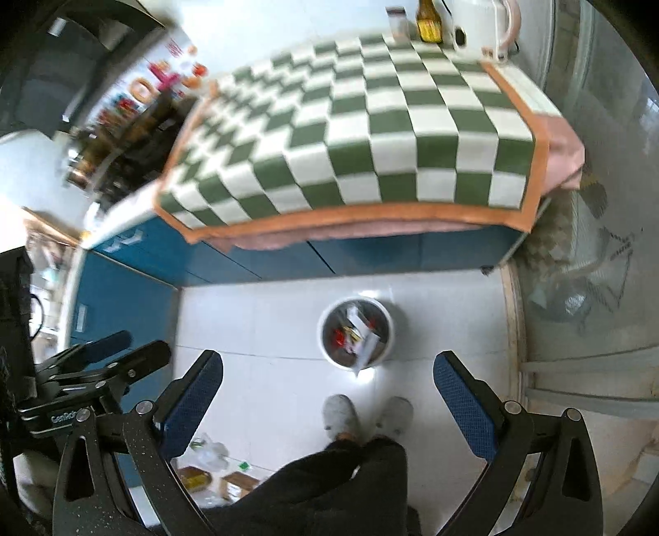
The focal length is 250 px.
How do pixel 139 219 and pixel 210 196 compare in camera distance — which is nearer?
pixel 210 196

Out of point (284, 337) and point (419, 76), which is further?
point (284, 337)

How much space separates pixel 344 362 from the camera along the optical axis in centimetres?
79.4

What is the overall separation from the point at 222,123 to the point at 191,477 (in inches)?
63.42

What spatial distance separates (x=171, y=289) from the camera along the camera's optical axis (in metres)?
1.350

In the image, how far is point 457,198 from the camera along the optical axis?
43.4 cm

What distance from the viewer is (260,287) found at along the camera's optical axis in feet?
4.137

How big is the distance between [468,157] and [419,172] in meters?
0.096

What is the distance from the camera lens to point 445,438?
0.804m

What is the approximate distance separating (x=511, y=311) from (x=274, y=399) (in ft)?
3.698

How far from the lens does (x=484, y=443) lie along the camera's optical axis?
0.208ft

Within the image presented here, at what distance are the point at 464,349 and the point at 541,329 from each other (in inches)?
13.27

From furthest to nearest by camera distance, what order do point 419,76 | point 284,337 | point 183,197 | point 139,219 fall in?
point 284,337 > point 139,219 > point 183,197 > point 419,76

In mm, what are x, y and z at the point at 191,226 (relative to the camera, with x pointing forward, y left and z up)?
(604, 371, 148)

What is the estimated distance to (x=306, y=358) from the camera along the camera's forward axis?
1.081m

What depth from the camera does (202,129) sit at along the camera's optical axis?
0.571 metres

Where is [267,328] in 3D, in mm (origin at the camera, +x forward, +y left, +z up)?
(1182, 295, -227)
